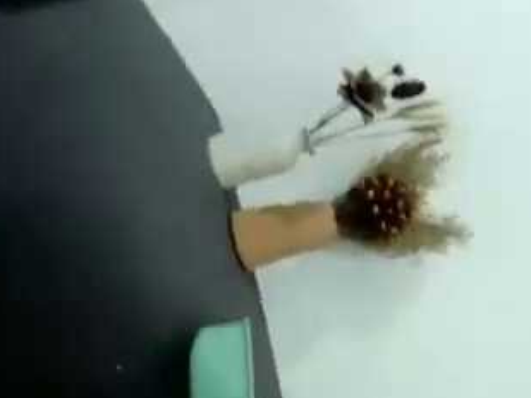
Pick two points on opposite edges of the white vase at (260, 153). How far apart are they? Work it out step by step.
Actual span ≈ 6.0 cm
Opposite edges: (255, 134), (267, 177)
Span in pixels = √((267 − 255)² + (177 − 134)²) = 45 px
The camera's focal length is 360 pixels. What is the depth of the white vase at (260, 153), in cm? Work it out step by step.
Distance from the camera = focal length × actual span ÷ span in pixels = 360 × 6.0 ÷ 45 = 48.0 cm
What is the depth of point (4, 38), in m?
0.098
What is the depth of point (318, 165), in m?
0.626
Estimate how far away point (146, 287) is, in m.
0.193
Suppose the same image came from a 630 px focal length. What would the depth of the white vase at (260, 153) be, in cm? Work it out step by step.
Distance from the camera = focal length × actual span ÷ span in pixels = 630 × 6.0 ÷ 45 = 84.0 cm
